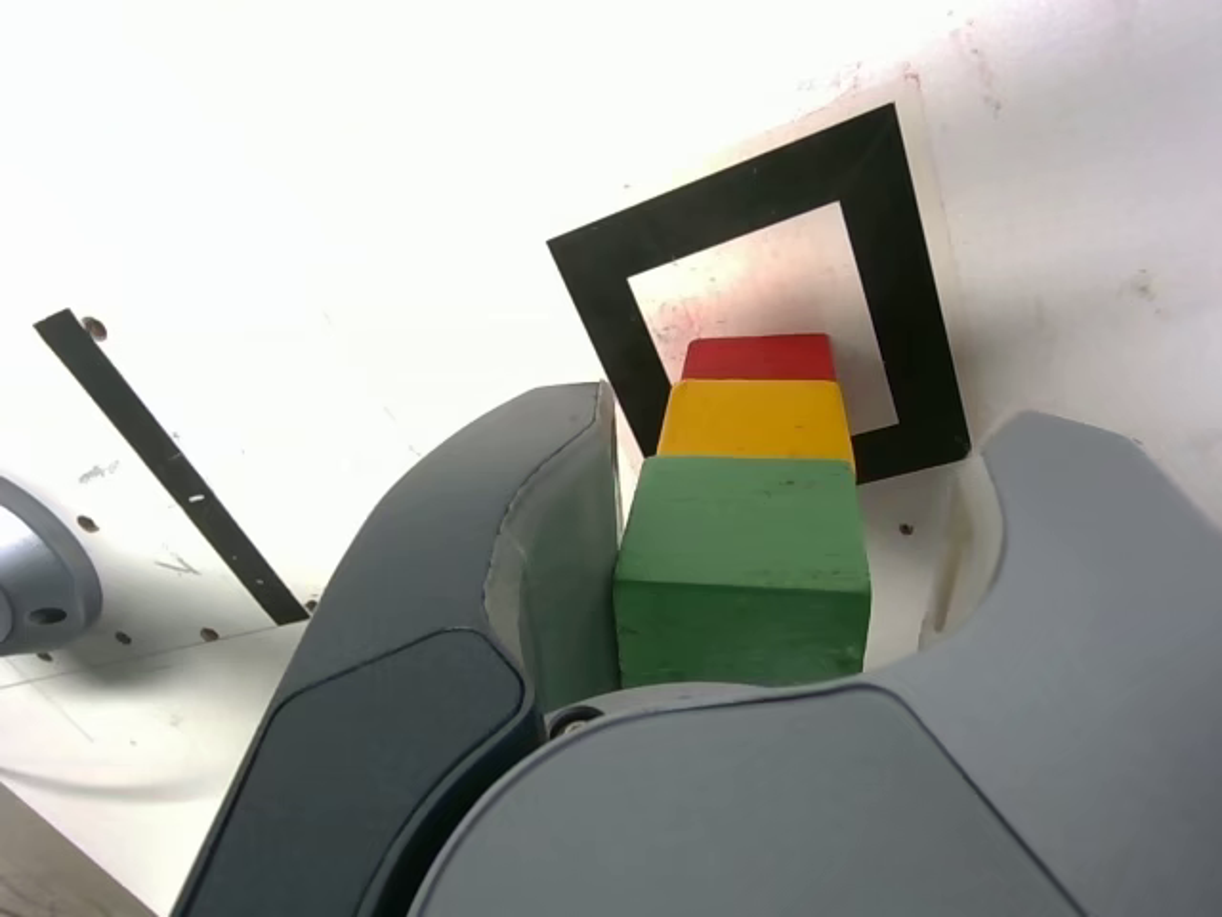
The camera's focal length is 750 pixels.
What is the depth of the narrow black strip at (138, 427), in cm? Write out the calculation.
True span ≈ 14.9 cm
Edges: (49, 316), (294, 622)
Span in the image = √((294 - 49)² + (622 - 316)²) = 392 px
Depth = focal length · true span / span in the image = 750 · 14.9 / 392 = 28.5 cm
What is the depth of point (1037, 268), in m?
0.194
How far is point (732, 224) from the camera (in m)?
0.203
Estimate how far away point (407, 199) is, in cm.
21.6
